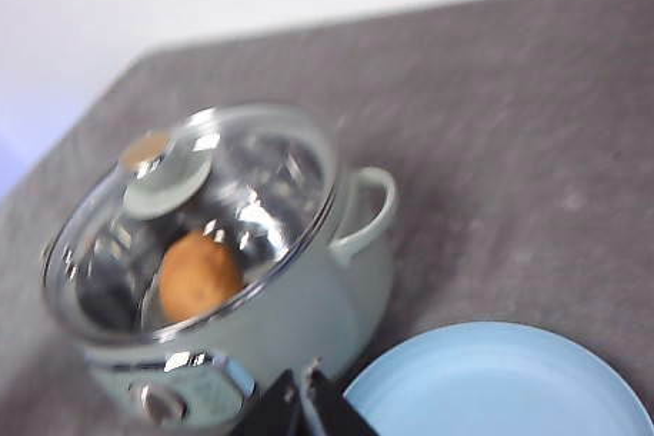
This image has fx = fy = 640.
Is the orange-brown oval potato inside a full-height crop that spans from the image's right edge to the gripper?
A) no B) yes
A

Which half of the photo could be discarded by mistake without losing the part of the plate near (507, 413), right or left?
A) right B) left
B

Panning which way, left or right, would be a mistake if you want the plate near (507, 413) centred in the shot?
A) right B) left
B

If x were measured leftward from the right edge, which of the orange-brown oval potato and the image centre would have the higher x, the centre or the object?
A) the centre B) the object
B

